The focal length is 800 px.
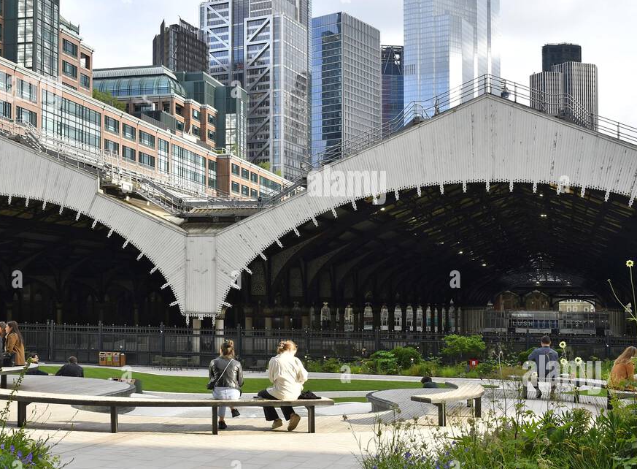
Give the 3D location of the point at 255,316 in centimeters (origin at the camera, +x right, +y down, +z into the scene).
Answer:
(-387, 502, 4943)

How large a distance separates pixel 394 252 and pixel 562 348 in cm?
3377

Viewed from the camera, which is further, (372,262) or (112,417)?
(372,262)

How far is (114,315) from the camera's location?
65947mm

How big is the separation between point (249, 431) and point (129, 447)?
2.76 meters

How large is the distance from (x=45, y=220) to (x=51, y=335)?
1336 cm

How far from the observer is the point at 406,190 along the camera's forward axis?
115 ft

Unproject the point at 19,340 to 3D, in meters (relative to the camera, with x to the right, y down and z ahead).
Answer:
(-7.67, 2.72, 20.95)

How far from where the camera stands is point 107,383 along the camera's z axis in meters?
19.2

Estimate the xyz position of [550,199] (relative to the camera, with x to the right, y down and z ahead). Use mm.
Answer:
(11820, -1804, 40489)

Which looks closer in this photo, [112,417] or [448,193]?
[112,417]

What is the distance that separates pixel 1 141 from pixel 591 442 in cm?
3540

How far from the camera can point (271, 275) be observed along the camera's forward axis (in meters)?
45.7

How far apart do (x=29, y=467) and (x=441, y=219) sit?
4132 cm

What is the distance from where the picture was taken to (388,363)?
31.9 meters

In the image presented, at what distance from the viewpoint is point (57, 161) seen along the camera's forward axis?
37.3 m

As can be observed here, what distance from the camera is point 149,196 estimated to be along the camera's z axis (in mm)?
45108

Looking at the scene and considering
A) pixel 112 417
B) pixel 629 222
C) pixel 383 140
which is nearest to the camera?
pixel 112 417

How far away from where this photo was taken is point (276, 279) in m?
45.5

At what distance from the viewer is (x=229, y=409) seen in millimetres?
17277

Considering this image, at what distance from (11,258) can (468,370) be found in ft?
125

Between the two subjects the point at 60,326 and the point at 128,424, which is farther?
the point at 60,326

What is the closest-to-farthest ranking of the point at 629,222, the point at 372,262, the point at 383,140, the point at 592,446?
1. the point at 592,446
2. the point at 383,140
3. the point at 629,222
4. the point at 372,262
